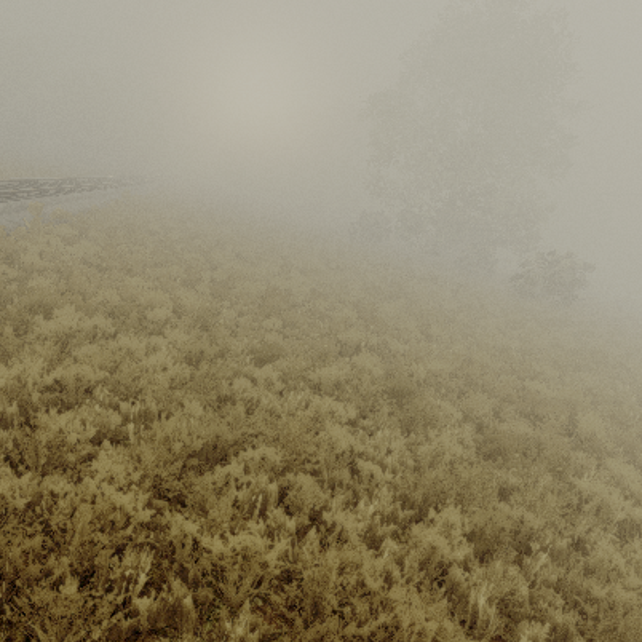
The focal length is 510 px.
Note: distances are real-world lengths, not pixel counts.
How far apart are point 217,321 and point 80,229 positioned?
800cm

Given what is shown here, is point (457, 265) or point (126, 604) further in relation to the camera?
point (457, 265)

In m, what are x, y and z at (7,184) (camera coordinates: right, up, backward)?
(-13.01, 5.66, -19.89)

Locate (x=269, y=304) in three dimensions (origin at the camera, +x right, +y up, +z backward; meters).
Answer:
(-1.23, 0.40, -11.63)

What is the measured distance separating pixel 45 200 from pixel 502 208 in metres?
29.2

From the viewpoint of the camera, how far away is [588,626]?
447cm

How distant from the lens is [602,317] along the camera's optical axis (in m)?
28.1

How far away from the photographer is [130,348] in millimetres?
7360

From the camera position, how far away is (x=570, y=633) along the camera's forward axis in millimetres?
4650

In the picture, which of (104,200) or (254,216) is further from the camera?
(254,216)

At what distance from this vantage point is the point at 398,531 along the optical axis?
16.9ft

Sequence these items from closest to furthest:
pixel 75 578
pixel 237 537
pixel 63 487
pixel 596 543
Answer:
pixel 75 578 → pixel 237 537 → pixel 63 487 → pixel 596 543

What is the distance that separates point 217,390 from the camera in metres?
7.12

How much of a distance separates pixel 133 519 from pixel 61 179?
90.6ft

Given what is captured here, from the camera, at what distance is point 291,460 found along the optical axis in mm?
5751

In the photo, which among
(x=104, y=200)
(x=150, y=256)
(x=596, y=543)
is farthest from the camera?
(x=104, y=200)

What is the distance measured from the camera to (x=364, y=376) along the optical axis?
7957 millimetres

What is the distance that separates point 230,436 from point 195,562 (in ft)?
4.75

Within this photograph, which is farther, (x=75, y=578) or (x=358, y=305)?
(x=358, y=305)

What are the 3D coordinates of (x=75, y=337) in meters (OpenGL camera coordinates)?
(-3.88, -0.26, -7.78)
